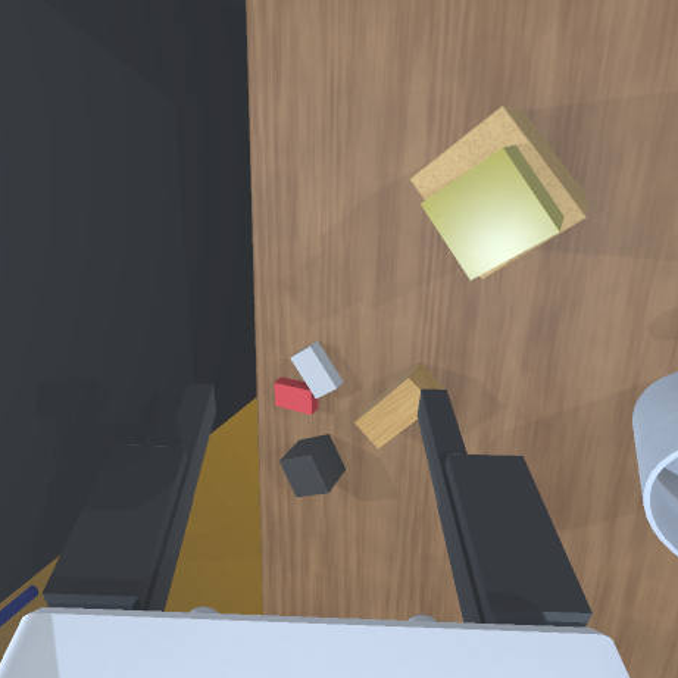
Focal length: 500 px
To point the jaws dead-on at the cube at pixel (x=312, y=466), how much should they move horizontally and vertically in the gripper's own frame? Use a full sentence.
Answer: Relative to where the gripper currently aims, the cube at pixel (x=312, y=466) lies 0.003 m to the left and 0.287 m down.
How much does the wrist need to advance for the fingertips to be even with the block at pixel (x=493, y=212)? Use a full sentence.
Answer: The gripper's remaining advance to be level with the block at pixel (x=493, y=212) is 0.122 m.
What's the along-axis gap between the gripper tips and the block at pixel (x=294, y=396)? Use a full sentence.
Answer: The axial distance from the jaws to the block at pixel (x=294, y=396) is 0.271 m.
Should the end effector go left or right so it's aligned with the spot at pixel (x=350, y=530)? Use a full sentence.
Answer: With the gripper as reference, the spot at pixel (x=350, y=530) sits to the right.
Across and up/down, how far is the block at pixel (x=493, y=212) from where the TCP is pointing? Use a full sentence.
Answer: To point right at the block at pixel (x=493, y=212), I need to shift 0.084 m to the right and 0.011 m up.
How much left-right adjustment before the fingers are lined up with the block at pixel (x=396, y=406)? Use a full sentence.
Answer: Compared with the fingertips, the block at pixel (x=396, y=406) sits off to the side by 0.068 m to the right.
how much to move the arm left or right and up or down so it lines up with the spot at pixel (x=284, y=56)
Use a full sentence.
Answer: To aim the arm at the spot at pixel (x=284, y=56), jog it 0.032 m to the left and 0.060 m up.
